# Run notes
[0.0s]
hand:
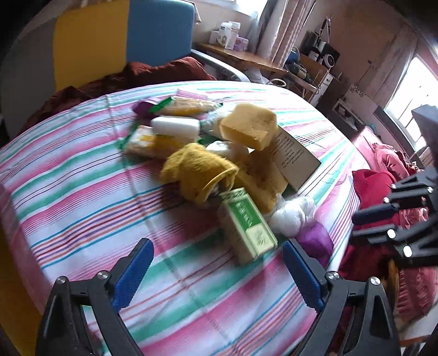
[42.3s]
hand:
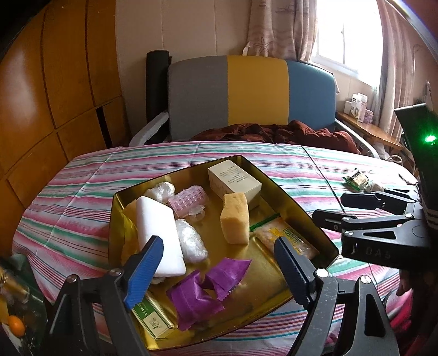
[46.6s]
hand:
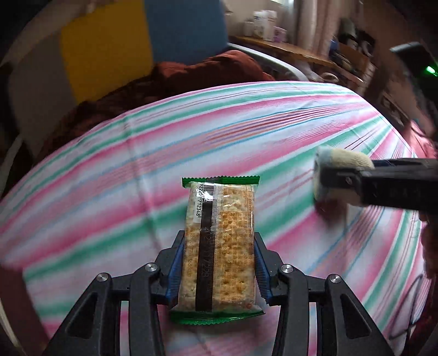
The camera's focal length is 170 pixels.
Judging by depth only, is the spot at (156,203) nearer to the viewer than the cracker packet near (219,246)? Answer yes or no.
no

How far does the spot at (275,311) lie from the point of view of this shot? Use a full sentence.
The camera sees the spot at (275,311) at a depth of 0.096 m.

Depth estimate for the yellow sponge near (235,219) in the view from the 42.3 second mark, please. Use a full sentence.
The yellow sponge near (235,219) in the view from the 42.3 second mark has a depth from the camera of 0.208 m.

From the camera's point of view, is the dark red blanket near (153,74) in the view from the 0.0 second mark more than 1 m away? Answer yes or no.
no

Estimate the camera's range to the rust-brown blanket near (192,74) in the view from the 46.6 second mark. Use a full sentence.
The z-distance from the camera to the rust-brown blanket near (192,74) in the view from the 46.6 second mark is 0.333 m.

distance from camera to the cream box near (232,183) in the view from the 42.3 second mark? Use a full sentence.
The cream box near (232,183) in the view from the 42.3 second mark has a depth from the camera of 0.277 m.

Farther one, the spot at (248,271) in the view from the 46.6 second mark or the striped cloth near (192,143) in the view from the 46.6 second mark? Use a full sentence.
Between the spot at (248,271) in the view from the 46.6 second mark and the striped cloth near (192,143) in the view from the 46.6 second mark, the greater distance from the camera belongs to the striped cloth near (192,143) in the view from the 46.6 second mark.

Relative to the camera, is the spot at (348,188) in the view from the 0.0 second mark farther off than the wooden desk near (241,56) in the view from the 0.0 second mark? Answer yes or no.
no

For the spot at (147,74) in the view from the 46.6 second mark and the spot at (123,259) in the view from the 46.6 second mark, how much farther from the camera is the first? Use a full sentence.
The spot at (147,74) in the view from the 46.6 second mark sits deeper in the scene than the spot at (123,259) in the view from the 46.6 second mark, by 0.421 m.

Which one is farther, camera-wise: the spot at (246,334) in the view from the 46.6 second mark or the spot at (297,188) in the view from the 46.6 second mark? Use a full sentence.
Of the two, the spot at (246,334) in the view from the 46.6 second mark and the spot at (297,188) in the view from the 46.6 second mark, the farther is the spot at (297,188) in the view from the 46.6 second mark.

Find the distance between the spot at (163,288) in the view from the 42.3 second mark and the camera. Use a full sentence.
Along the camera's viewing axis, the spot at (163,288) in the view from the 42.3 second mark is 0.196 m out.

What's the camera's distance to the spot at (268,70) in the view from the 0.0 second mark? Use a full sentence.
The z-distance from the camera to the spot at (268,70) in the view from the 0.0 second mark is 0.849 m.

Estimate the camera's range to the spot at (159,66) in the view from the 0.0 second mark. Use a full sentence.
The distance between the lens and the spot at (159,66) in the view from the 0.0 second mark is 0.410 m.

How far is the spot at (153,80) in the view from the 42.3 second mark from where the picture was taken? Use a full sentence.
The depth at the spot at (153,80) in the view from the 42.3 second mark is 0.903 m.

